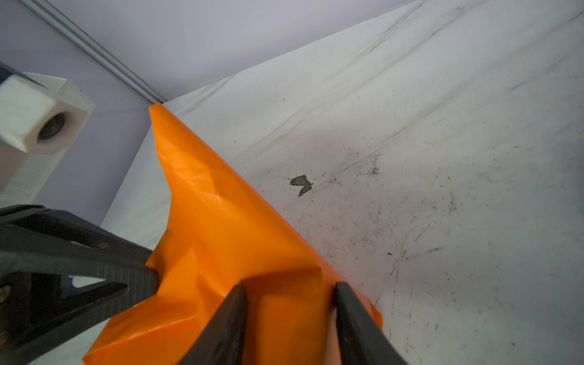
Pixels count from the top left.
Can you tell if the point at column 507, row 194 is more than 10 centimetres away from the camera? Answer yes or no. Yes
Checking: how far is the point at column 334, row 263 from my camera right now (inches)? Approximately 8.1 inches
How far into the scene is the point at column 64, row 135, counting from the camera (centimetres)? Approximately 13.1 centimetres
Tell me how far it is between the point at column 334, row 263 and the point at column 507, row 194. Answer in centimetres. Approximately 15.4 centimetres
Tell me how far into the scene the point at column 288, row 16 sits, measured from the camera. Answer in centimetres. Approximately 37.1 centimetres
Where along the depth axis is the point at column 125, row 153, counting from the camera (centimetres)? Approximately 57.1 centimetres
